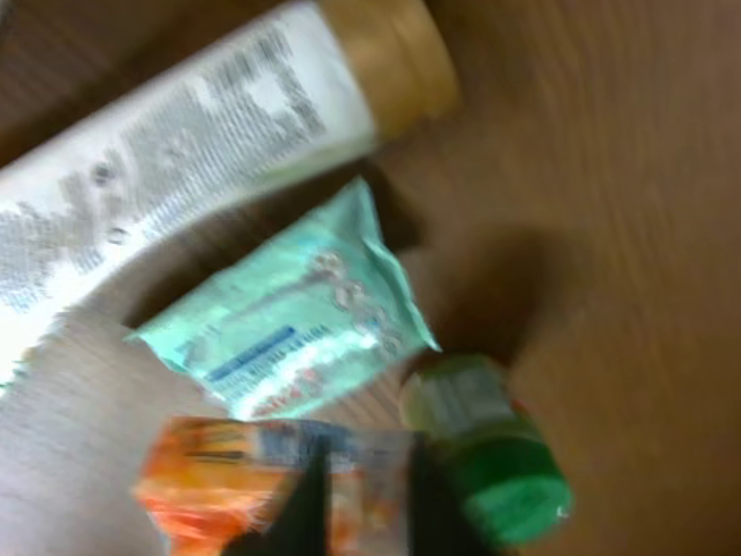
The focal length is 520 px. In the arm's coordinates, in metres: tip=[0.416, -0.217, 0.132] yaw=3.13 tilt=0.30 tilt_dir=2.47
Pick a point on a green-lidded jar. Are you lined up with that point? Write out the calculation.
Green-lidded jar: at (459, 406)
Going straight down, the gripper lands at: (292, 158)
Gap right in the picture ≈ 0.070 m
Gap up in the picture ≈ -0.122 m
Picture right, in the arm's axes = (cos(yaw), sin(yaw)) = (cos(3.13), sin(3.13)) = (-1.000, 0.012)
Picture up, in the arm's axes = (-sin(yaw), cos(yaw)) = (-0.012, -1.000)
Move = gap right × picture right + gap up × picture up = 0.070 × (-1.000, 0.012) + (-0.122) × (-0.012, -1.000) = (-0.069, 0.123) m
Target = tip + move = (0.416, -0.217) + (-0.069, 0.123) = (0.347, -0.094) m
Distance to move = √((-0.069)² + 0.123²) = 0.141 m
Lined up (within 0.02 m)? 0.141 ≥ 0.02, so no
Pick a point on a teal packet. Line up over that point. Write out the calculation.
Teal packet: at (298, 323)
Going straight down, the gripper lands at: (292, 158)
Gap right in the picture ≈ -0.006 m
Gap up in the picture ≈ -0.055 m
Picture right, in the arm's axes = (cos(yaw), sin(yaw)) = (cos(3.13), sin(3.13)) = (-1.000, 0.012)
Picture up, in the arm's axes = (-sin(yaw), cos(yaw)) = (-0.012, -1.000)
Move = gap right × picture right + gap up × picture up = -0.006 × (-1.000, 0.012) + (-0.055) × (-0.012, -1.000) = (0.007, 0.055) m
Target = tip + move = (0.416, -0.217) + (0.007, 0.055) = (0.423, -0.162) m
Distance to move = √(0.007² + 0.055²) = 0.055 m
Lined up before moving (within 0.02 m)? 0.055 ≥ 0.02, so no
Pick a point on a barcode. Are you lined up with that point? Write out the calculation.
Barcode: at (266, 53)
Going straight down, the gripper lands at: (292, 158)
Gap right in the picture ≈ -0.008 m
Gap up in the picture ≈ 0.049 m
Picture right, in the arm's axes = (cos(yaw), sin(yaw)) = (cos(3.13), sin(3.13)) = (-1.000, 0.012)
Picture up, in the arm's axes = (-sin(yaw), cos(yaw)) = (-0.012, -1.000)
Move = gap right × picture right + gap up × picture up = -0.008 × (-1.000, 0.012) + 0.049 × (-0.012, -1.000) = (0.007, -0.049) m
Target = tip + move = (0.416, -0.217) + (0.007, -0.049) = (0.423, -0.266) m
Distance to move = √(0.007² + (-0.049)²) = 0.049 m
Lined up (within 0.02 m)? 0.049 ≥ 0.02, so no
